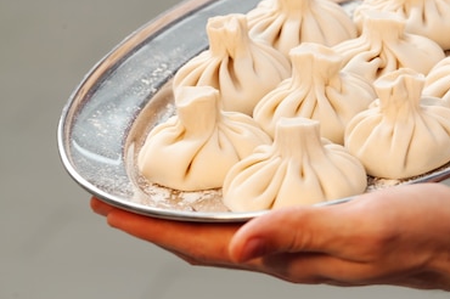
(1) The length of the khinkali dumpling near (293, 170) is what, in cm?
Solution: 6.7 centimetres
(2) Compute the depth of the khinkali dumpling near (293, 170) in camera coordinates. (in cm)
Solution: 71.2 centimetres
